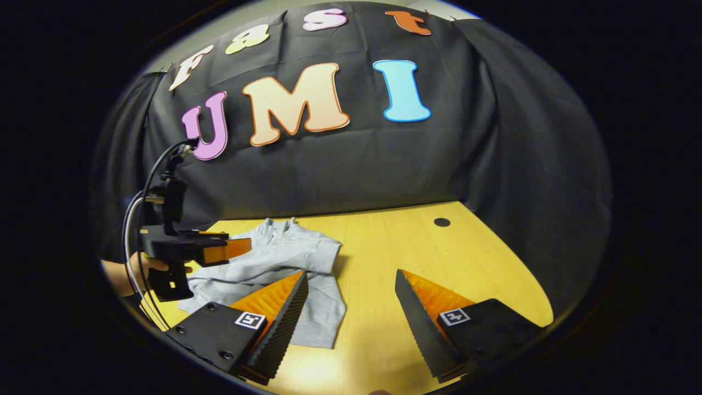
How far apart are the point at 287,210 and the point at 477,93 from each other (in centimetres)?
97.4

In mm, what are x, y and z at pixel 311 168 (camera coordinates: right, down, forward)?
(-144, -133, 599)

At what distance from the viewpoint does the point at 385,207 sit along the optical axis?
0.649m

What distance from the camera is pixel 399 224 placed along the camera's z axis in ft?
1.782

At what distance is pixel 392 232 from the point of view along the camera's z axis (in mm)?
504

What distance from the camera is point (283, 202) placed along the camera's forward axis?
25.78 inches

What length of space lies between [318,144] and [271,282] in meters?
0.492

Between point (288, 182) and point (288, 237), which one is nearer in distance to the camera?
point (288, 237)

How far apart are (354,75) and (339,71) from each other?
0.059 m

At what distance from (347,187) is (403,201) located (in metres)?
0.212

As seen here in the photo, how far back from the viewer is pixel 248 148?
1.818ft

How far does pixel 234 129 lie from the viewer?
0.512 meters

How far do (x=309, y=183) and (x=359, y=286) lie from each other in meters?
0.436

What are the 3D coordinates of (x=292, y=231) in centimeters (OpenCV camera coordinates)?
(-18.8, 10.6, 52.2)

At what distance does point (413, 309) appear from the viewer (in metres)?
0.093

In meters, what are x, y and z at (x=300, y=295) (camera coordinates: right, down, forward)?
(-0.041, 0.083, 0.115)

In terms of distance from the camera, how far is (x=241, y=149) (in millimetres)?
552

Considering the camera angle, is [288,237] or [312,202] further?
[312,202]

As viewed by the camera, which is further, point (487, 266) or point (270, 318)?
point (487, 266)

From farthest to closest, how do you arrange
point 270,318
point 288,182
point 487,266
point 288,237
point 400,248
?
point 288,182 > point 288,237 > point 400,248 > point 487,266 > point 270,318

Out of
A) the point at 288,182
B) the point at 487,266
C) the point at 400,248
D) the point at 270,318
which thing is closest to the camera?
the point at 270,318

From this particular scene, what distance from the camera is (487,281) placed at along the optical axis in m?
0.256

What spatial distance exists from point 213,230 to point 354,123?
2.591ft
